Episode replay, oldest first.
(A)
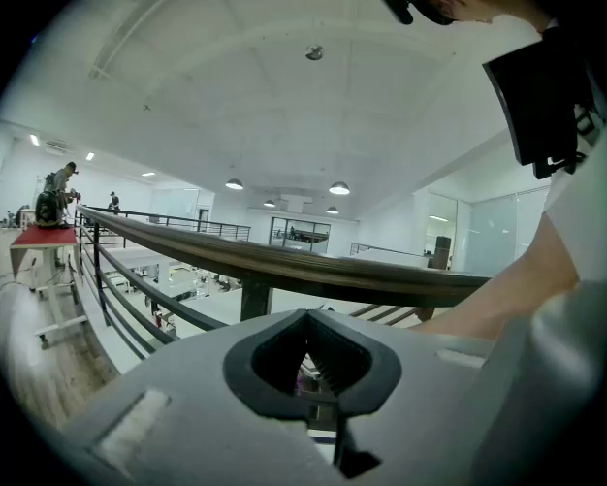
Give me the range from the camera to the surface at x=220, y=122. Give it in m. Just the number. 2.81
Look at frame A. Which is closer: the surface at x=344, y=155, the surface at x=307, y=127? surface at x=307, y=127
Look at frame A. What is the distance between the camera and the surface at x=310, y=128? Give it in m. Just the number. 3.04
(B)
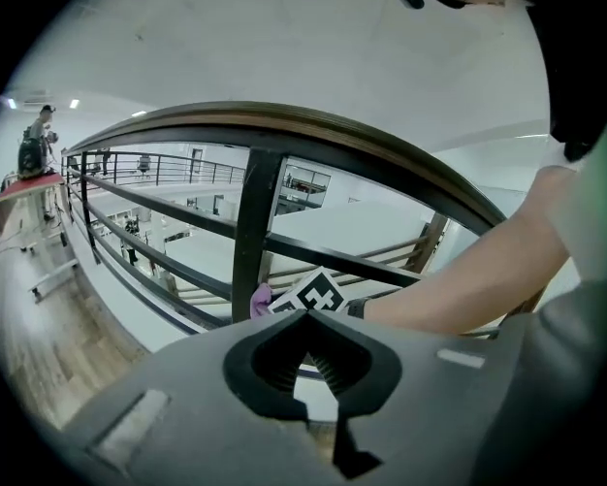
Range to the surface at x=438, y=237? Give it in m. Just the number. 1.48
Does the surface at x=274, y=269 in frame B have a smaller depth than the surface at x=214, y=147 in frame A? yes
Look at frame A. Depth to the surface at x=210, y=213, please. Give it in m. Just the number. 5.58
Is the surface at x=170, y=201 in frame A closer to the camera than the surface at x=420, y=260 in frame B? no
